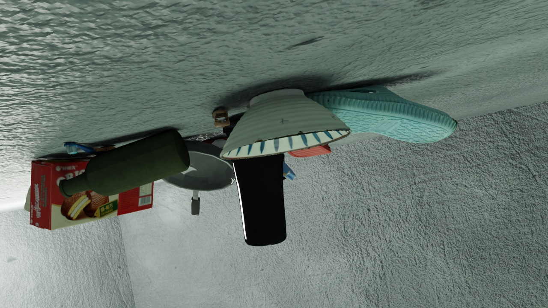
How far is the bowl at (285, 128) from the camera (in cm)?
52.6
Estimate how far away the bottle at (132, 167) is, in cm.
63.5
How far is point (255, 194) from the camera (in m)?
0.615
